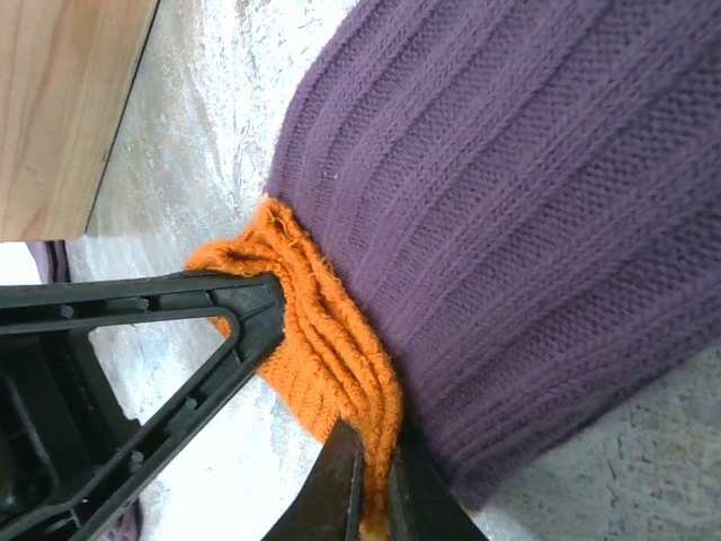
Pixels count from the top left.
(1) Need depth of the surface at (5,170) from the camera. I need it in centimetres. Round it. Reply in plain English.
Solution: The surface at (5,170) appears at a camera distance of 21 centimeters.
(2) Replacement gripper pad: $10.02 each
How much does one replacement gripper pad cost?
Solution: One replacement gripper pad costs $10.02.
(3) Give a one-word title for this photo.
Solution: Gripping
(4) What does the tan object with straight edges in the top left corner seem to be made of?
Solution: Wood
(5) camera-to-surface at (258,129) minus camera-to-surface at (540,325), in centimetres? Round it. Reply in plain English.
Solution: The range offset of the surface at (258,129) beyond the surface at (540,325) is 6 centimeters.
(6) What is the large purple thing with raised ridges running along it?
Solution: Ribbed knitted fabric
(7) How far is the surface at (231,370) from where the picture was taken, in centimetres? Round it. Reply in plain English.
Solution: The surface at (231,370) appears at a camera distance of 10 centimeters.
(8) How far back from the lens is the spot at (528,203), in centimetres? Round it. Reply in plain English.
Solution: The camera sees the spot at (528,203) at a depth of 6 centimeters.
